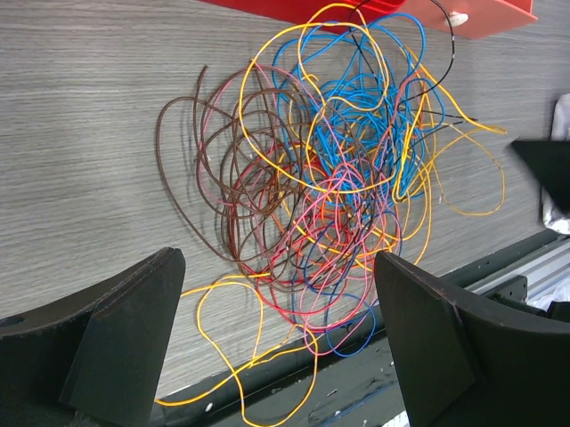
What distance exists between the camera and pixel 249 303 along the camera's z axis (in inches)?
11.55

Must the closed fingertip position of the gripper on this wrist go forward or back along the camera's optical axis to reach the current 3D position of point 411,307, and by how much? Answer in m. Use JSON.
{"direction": "back", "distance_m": 0.042}

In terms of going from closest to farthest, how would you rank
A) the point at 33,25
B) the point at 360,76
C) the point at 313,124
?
the point at 33,25 → the point at 313,124 → the point at 360,76

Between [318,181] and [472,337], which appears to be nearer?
[472,337]

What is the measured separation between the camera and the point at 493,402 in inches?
2.70

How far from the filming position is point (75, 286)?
0.224 metres

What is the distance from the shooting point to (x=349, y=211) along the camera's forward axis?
0.325 meters

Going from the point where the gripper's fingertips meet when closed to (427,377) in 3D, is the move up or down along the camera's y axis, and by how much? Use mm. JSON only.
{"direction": "down", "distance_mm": 26}

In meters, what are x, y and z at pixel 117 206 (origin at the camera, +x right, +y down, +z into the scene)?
(-0.112, -0.006, 0.231)

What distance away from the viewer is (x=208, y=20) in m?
0.249

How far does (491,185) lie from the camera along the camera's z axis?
46.8cm

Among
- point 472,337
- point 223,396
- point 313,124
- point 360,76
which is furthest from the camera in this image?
point 360,76

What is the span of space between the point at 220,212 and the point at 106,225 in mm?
75

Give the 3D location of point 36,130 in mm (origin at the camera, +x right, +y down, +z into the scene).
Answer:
(-147, -50, 204)

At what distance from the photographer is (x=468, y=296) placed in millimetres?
93

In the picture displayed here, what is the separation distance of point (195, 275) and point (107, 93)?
138 mm

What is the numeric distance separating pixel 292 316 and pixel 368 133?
0.188 metres

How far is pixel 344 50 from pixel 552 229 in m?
0.537

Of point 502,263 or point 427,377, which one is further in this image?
point 502,263

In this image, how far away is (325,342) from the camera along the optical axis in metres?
0.349

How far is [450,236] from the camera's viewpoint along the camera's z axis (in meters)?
0.432

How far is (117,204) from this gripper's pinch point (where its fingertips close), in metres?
0.139

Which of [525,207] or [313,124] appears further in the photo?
[525,207]

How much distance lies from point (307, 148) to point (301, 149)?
0.016 m

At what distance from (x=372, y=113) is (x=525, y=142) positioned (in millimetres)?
132

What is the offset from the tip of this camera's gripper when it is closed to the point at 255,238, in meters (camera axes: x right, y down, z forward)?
(-0.021, 0.000, 0.129)

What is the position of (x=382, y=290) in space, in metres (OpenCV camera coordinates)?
(0.038, 0.029, 0.137)
